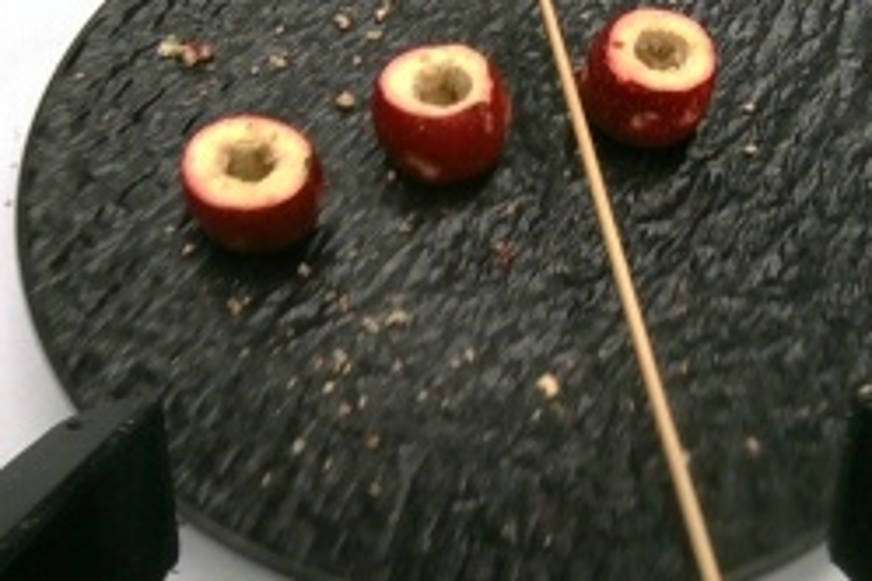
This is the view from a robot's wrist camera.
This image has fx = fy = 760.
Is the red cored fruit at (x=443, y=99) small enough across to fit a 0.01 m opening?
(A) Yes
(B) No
B
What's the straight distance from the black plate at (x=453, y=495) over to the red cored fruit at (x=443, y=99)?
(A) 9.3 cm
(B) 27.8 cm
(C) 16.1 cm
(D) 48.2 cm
A
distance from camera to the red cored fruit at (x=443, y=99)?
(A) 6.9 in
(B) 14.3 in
A
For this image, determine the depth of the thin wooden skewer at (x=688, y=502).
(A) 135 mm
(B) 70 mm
A
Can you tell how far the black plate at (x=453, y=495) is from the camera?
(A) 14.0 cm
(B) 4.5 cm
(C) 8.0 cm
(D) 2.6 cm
A
